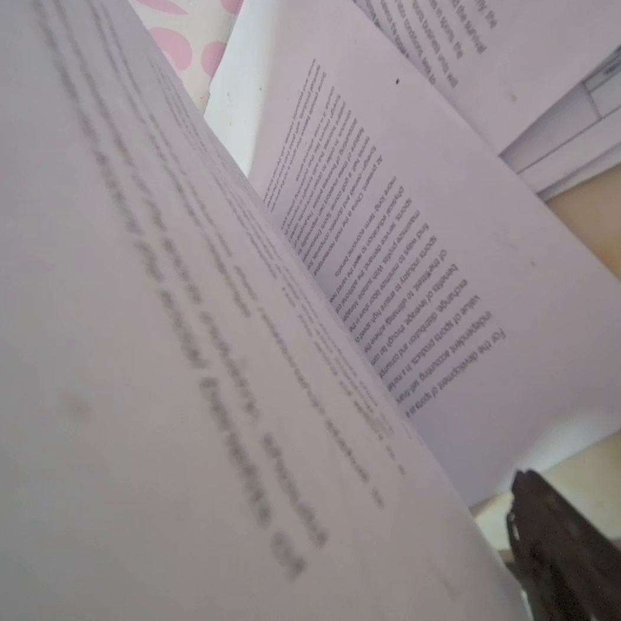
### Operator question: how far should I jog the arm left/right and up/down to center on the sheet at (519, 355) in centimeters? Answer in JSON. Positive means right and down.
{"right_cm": 5.7, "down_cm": -1.1}

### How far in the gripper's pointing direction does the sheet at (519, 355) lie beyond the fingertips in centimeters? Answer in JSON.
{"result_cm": 3.5}

